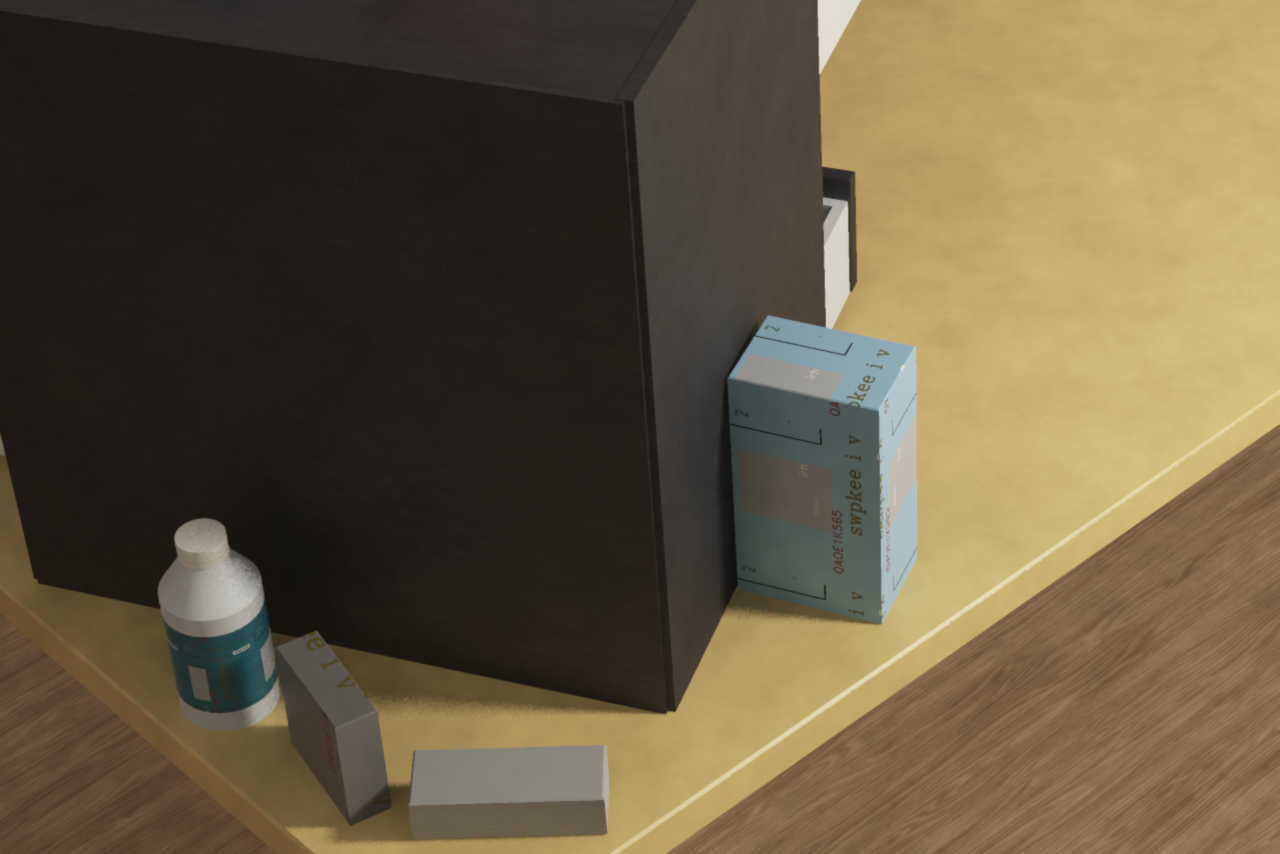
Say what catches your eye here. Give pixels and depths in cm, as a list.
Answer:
- bottle (218, 631): 190.5 cm

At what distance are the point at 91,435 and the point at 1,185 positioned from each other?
0.180m

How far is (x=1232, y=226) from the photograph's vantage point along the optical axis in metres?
2.291

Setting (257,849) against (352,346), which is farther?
(257,849)

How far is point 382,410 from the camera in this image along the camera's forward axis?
6.126 ft

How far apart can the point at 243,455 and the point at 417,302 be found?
188 millimetres

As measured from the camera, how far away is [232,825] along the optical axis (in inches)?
117.87

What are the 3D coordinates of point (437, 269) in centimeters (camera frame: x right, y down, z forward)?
(-11.1, -8.6, 178.5)

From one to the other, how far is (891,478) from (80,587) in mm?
519

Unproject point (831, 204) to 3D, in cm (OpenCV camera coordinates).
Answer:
(12.8, -14.9, 219.0)

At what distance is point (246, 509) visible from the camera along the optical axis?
77.11 inches

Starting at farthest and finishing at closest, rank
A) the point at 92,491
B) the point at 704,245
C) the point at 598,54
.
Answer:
the point at 92,491, the point at 704,245, the point at 598,54

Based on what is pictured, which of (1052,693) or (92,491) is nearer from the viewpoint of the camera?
(92,491)

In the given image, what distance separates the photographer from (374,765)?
1870 millimetres

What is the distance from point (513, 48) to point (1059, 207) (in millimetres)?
706

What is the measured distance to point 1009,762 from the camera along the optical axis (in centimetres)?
300.0

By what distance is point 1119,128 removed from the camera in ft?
7.851

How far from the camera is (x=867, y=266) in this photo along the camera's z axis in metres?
2.279
